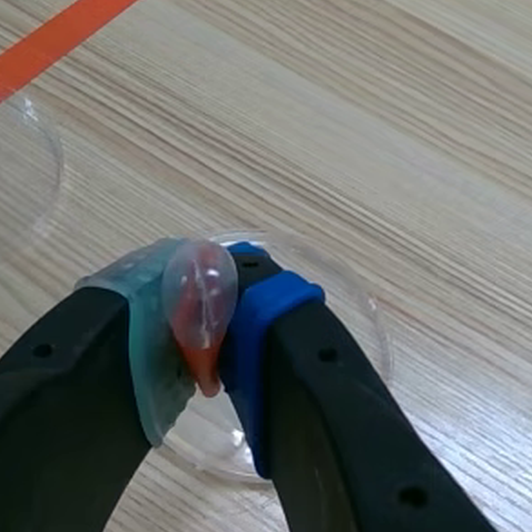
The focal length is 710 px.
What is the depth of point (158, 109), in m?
0.303
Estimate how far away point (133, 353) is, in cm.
10.7
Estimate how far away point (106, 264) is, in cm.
26.0
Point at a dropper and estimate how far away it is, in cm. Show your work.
Pixel: (200, 293)
Opposite edges: (199, 240), (199, 387)
Span in pixels = 387 − 240 = 147 px
Physical span ≈ 2.4 cm
Depth = focal length × physical span / span in pixels = 710 × 2.4 / 147 = 11.6 cm
